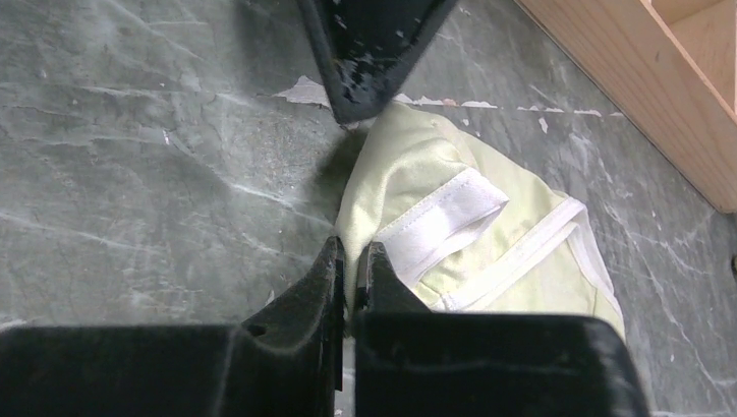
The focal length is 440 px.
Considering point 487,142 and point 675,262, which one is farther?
point 675,262

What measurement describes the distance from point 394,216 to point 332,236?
0.027 metres

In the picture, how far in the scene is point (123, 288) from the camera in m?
0.123

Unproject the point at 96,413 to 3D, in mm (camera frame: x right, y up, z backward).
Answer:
(-19, -14, -31)

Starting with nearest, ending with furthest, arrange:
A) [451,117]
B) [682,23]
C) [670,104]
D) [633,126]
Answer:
[451,117]
[670,104]
[633,126]
[682,23]

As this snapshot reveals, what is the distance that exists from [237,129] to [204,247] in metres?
0.040

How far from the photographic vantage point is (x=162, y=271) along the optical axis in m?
0.129

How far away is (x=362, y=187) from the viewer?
138 millimetres

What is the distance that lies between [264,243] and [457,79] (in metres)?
0.122

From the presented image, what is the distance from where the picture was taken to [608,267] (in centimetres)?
25.4

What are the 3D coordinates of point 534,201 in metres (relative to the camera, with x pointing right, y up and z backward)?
(0.081, 0.003, -0.213)

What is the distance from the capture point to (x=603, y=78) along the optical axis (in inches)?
10.56

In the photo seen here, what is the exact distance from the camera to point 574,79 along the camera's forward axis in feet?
0.864

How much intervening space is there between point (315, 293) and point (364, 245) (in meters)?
0.040

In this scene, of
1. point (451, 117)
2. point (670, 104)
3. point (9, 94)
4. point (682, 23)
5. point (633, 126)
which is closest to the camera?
point (9, 94)

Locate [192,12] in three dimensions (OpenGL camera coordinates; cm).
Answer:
(-5.8, 6.4, -14.4)

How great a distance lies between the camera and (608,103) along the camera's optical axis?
0.922 ft

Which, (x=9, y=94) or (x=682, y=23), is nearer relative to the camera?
(x=9, y=94)

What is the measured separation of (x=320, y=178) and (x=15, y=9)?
0.098 m

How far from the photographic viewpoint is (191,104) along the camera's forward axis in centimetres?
14.0

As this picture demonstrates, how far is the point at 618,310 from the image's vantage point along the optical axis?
247mm

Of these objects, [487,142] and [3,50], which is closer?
[3,50]

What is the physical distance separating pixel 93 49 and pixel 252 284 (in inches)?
3.29
